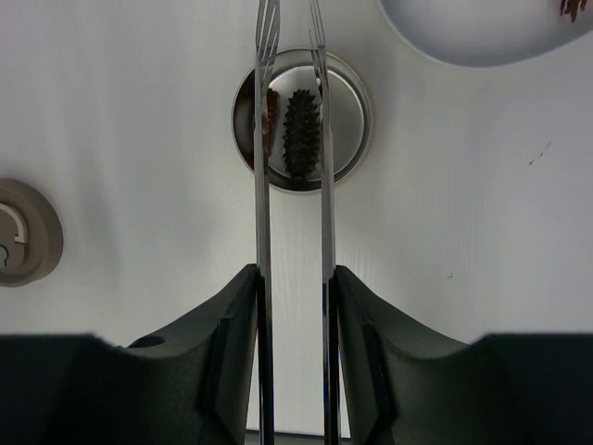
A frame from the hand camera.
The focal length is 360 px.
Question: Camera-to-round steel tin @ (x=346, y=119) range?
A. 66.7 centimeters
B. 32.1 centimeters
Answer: B. 32.1 centimeters

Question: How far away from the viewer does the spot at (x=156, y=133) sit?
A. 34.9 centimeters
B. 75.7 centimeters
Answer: A. 34.9 centimeters

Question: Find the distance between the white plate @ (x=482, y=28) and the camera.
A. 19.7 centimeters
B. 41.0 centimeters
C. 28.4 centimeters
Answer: C. 28.4 centimeters

